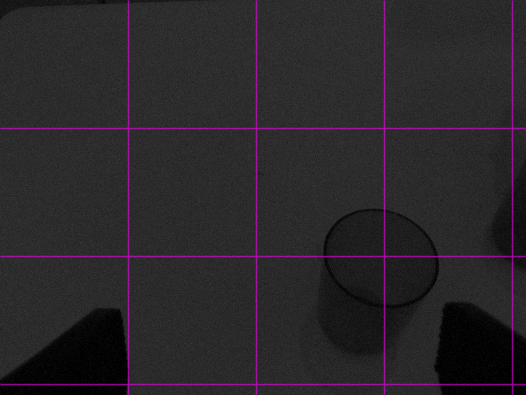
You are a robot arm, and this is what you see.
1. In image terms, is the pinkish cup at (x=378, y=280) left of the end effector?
No
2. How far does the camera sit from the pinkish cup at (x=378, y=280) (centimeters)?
35.1
